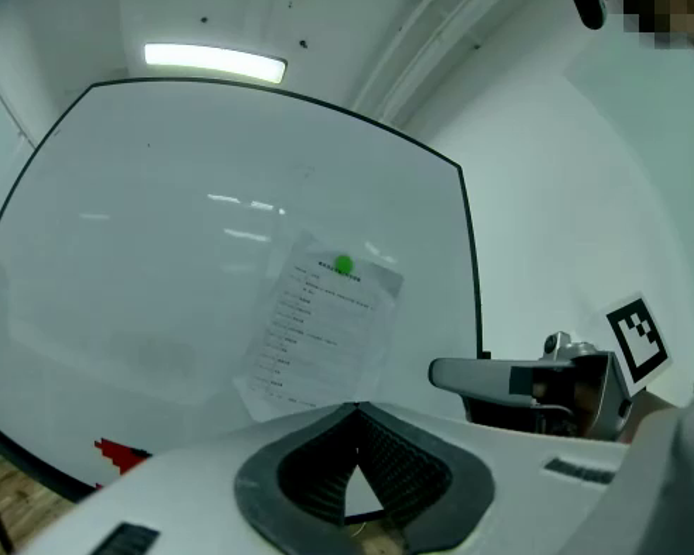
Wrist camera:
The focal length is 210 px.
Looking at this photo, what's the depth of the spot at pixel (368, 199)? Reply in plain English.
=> By my estimate, the spot at pixel (368, 199) is 43.3cm from the camera.
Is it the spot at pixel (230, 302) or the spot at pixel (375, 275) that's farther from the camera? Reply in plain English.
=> Of the spot at pixel (230, 302) and the spot at pixel (375, 275), the camera is farther from the spot at pixel (375, 275).
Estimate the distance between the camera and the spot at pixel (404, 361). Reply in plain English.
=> By my estimate, the spot at pixel (404, 361) is 35.0cm from the camera.
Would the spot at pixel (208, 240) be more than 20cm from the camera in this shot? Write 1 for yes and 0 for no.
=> 1
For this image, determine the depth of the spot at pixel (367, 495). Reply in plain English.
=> Looking through the camera, the spot at pixel (367, 495) is about 24.7cm away.
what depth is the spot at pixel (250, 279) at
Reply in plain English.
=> Measured from the camera, the spot at pixel (250, 279) is 30.5cm away.
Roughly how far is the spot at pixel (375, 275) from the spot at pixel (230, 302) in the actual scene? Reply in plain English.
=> The 3D distance between the spot at pixel (375, 275) and the spot at pixel (230, 302) comes to 24.4cm.
